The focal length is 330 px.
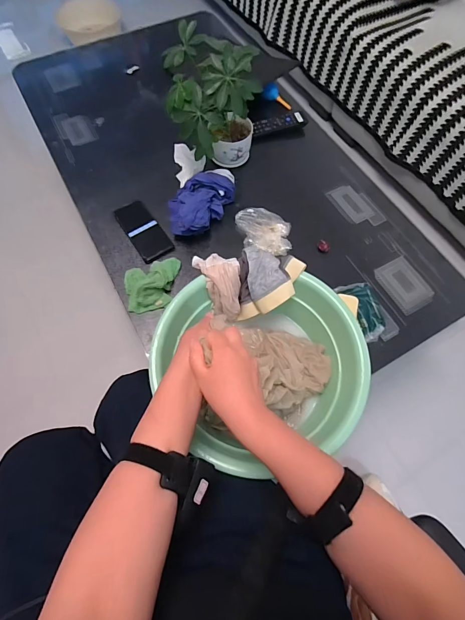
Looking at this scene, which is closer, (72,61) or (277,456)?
(277,456)

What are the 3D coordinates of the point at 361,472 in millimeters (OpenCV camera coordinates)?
(385, 485, 980)

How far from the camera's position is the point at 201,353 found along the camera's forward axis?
15.71 inches

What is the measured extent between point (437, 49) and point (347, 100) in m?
0.318

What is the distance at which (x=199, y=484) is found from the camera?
37.4 cm

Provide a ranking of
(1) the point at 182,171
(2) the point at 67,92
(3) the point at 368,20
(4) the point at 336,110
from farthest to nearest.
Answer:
1. (4) the point at 336,110
2. (3) the point at 368,20
3. (2) the point at 67,92
4. (1) the point at 182,171

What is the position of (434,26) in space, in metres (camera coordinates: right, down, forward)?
(0.688, -0.966, 1.121)

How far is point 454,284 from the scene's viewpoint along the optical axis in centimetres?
72.6

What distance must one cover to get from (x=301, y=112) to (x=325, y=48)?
658mm

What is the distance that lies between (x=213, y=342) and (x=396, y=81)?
124.6cm

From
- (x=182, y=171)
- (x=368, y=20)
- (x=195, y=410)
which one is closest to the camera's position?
(x=195, y=410)

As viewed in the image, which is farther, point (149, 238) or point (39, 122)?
point (39, 122)

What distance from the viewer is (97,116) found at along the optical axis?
3.026 ft

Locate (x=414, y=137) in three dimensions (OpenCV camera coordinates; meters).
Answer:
(0.633, -0.600, 1.143)

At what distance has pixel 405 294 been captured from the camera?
2.377 ft

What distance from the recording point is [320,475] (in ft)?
1.056

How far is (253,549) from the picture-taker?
36.4 centimetres

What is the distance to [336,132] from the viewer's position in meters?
1.498

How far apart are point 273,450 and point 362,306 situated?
451 mm

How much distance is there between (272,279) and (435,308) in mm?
389

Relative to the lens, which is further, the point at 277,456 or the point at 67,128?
the point at 67,128

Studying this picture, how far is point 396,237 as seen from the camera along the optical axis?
0.780 metres

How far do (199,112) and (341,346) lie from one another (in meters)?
0.524
